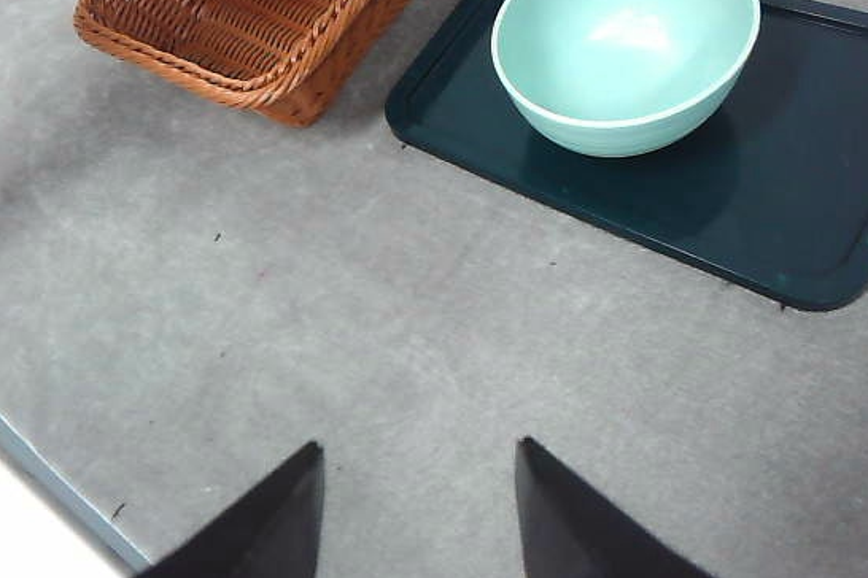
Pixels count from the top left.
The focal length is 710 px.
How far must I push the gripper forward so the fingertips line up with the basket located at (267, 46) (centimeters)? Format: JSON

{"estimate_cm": 39.3}

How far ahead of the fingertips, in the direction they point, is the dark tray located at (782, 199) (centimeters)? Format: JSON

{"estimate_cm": 22.3}

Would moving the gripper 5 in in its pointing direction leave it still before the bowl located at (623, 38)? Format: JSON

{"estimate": true}

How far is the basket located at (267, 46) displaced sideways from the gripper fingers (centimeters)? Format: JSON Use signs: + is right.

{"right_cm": -9.7}

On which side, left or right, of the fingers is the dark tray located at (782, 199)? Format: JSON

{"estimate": "right"}

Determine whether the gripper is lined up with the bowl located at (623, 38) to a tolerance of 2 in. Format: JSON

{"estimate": false}

